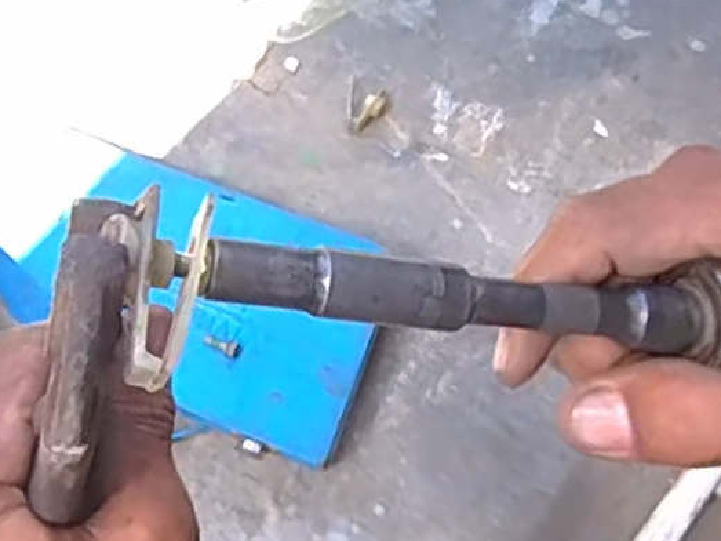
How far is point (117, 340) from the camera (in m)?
0.190
